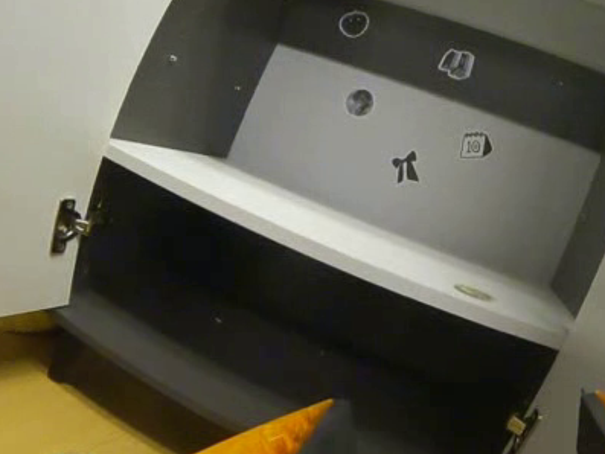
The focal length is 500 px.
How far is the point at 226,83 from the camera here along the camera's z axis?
1.964 feet

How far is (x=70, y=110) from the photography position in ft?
1.278

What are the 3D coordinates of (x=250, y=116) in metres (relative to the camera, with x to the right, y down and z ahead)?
(-0.080, -0.175, 0.681)

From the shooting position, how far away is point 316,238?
410mm

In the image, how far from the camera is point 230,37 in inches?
21.80

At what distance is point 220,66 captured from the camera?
56.7 cm

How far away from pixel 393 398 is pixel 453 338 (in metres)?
0.127

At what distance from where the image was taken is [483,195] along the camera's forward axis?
0.583 meters

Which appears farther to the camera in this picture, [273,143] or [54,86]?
[273,143]

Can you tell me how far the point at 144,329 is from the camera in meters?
0.564

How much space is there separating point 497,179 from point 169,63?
1.394ft

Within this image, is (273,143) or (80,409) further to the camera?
(273,143)

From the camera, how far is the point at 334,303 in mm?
683

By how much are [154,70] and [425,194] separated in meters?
0.373

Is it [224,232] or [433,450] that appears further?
[224,232]

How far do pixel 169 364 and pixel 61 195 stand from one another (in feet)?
0.781

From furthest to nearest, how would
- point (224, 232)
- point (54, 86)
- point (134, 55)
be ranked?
1. point (224, 232)
2. point (134, 55)
3. point (54, 86)

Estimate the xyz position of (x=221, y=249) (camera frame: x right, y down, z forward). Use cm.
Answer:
(-12.3, 3.8, 72.8)

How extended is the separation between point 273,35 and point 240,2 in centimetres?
11.6

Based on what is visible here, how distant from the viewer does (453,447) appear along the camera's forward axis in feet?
1.669

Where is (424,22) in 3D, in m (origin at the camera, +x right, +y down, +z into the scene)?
(0.151, -0.314, 0.586)

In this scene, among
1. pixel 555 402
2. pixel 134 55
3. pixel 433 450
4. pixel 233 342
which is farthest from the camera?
pixel 233 342

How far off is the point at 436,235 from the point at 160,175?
356 mm
